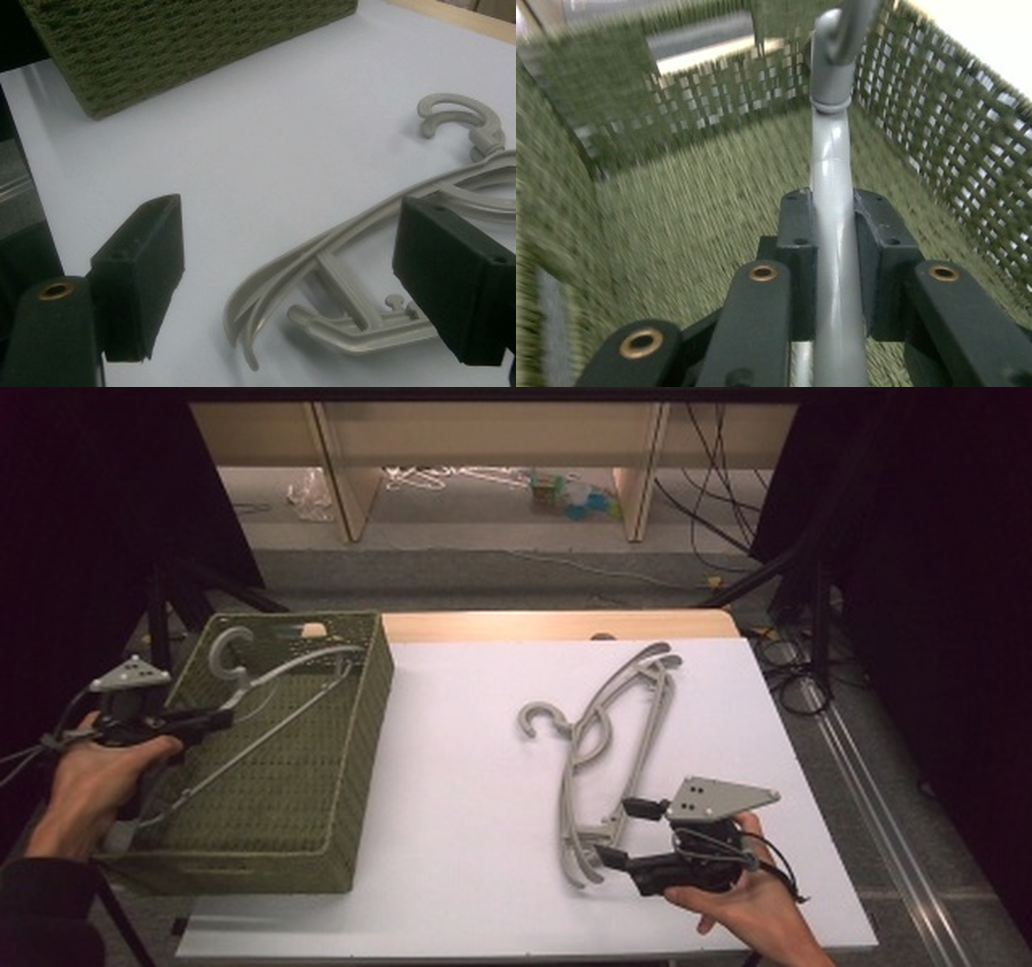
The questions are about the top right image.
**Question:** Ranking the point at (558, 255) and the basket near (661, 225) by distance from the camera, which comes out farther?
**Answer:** The basket near (661, 225).

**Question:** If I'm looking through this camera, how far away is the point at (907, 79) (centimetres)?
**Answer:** 25.6 cm.

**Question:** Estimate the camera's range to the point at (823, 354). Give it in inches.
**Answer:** 3.1 in.

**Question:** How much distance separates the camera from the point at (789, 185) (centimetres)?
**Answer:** 29.0 cm.

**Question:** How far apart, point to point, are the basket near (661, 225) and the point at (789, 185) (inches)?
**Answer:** 4.1 in.

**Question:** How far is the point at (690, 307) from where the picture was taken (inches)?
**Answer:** 9.4 in.

